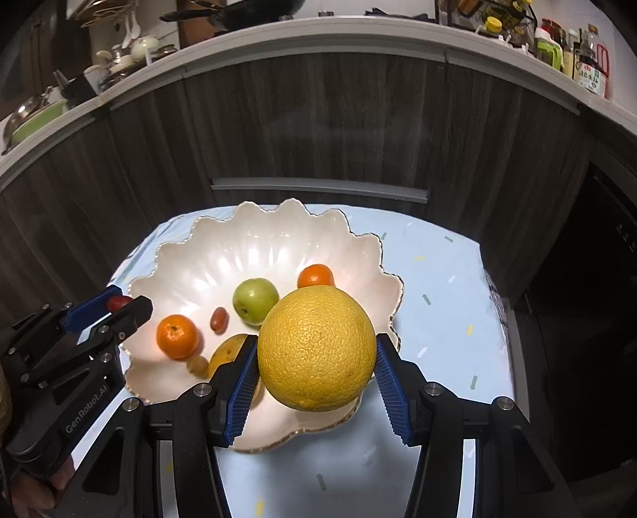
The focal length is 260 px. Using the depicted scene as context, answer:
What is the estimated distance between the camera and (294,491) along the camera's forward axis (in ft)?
0.49

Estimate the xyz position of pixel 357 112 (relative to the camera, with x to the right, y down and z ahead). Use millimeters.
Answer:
(81, -306, 473)

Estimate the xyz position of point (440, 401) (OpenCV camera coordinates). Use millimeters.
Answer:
(39, 45, 66)

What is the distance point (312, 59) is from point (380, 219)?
1.176 ft

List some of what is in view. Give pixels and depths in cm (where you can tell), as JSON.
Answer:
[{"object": "light blue cloth", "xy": [442, 293], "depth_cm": 28.3}, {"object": "large yellow citrus", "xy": [316, 348], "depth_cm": 9.0}, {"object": "dark appliance", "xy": [605, 256]}, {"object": "white scalloped bowl", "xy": [247, 243], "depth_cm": 32.5}, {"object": "green apple", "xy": [256, 298], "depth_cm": 24.3}]

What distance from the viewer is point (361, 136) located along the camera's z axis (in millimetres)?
510

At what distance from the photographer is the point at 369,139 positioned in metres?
0.51

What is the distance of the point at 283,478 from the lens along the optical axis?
0.516 ft

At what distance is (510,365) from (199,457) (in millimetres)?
285

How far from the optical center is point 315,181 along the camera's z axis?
61.3 centimetres

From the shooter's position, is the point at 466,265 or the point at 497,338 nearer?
the point at 497,338

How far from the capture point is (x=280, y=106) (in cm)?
49.3

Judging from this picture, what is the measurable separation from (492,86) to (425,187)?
0.30 metres

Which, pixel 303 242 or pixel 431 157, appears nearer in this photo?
pixel 303 242

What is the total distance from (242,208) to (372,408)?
27.8 centimetres

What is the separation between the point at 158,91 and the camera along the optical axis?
1.571 ft

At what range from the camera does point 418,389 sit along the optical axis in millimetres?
75

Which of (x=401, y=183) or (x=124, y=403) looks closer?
(x=124, y=403)
